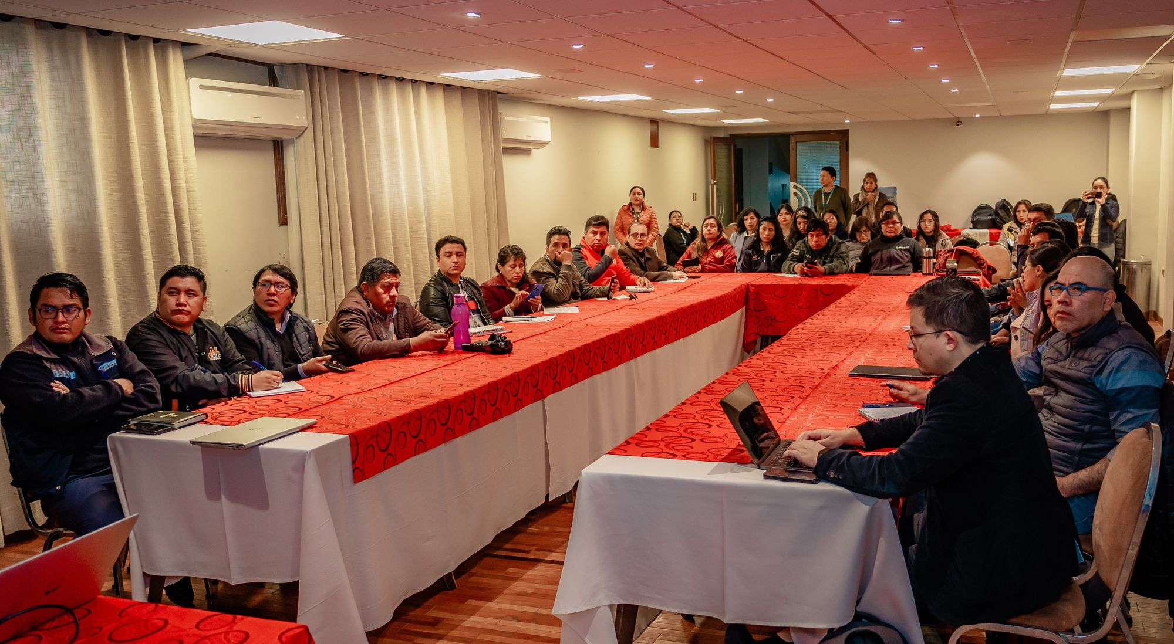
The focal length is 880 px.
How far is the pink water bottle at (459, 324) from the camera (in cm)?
414.1
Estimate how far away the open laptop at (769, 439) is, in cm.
221.7
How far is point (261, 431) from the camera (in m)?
2.701
